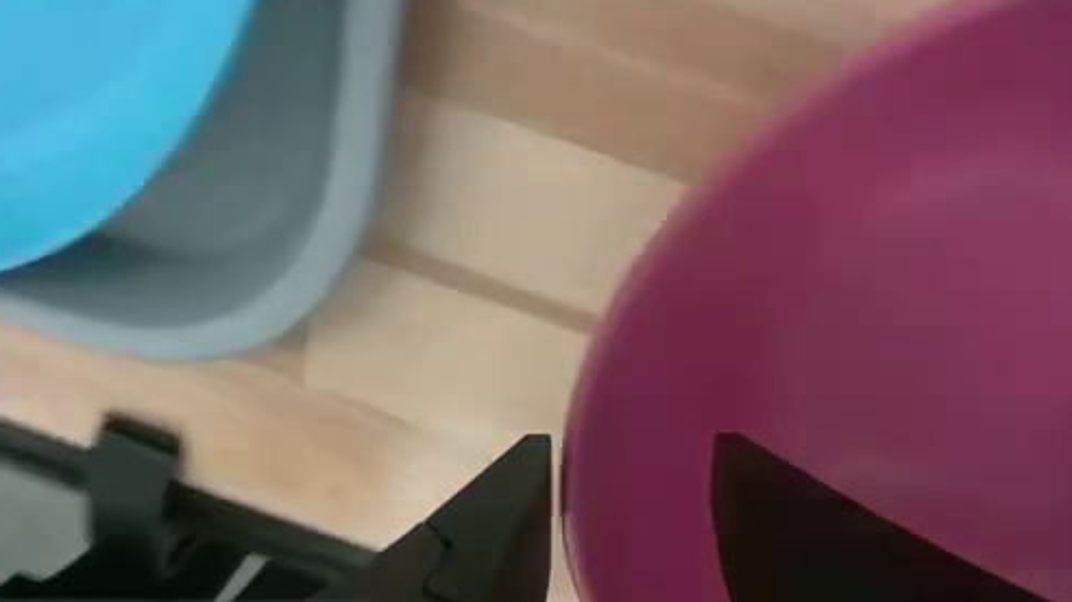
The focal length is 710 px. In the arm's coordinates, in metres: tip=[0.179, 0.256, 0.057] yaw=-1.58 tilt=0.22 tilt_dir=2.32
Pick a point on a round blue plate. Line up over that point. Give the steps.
Round blue plate: at (51, 42)
Where the gripper would land: (657, 268)
Gap right in the picture ≈ -0.138 m
Gap up in the picture ≈ 0.050 m
Picture right, in the arm's axes = (cos(yaw), sin(yaw)) = (cos(-1.58), sin(-1.58)) = (-0.009, -1.000)
Picture up, in the arm's axes = (-sin(yaw), cos(yaw)) = (1.000, -0.009)
Move = gap right · picture right + gap up · picture up = -0.138 · (-0.009, -1.000) + 0.050 · (1.000, -0.009) = (0.051, 0.138) m
New position = tip + move = (0.179, 0.256) + (0.051, 0.138) = (0.230, 0.394) m
Distance to move = √(0.051² + 0.138²) = 0.147 m
Lined up before moving (within 0.02 m)? 0.147 ≥ 0.02, so no
